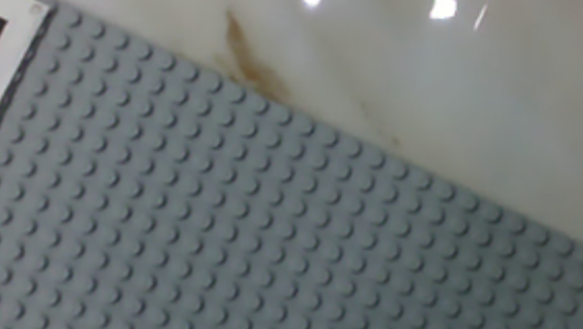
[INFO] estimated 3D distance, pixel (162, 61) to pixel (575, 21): 13 cm
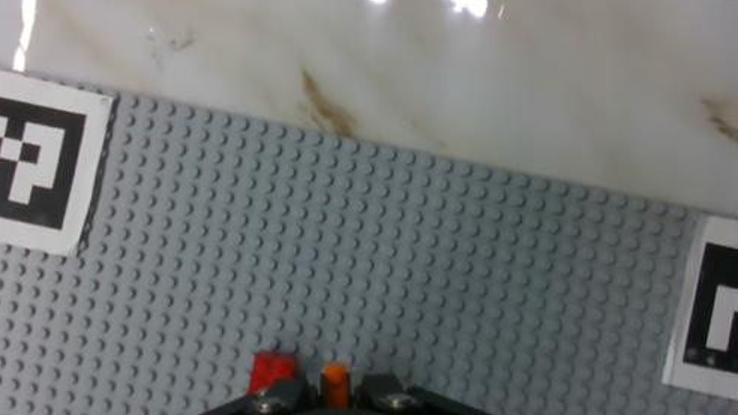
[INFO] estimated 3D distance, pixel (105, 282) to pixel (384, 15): 16 cm
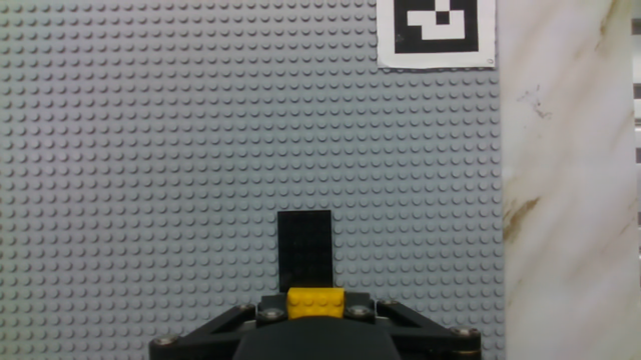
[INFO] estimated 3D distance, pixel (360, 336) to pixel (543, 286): 20 cm
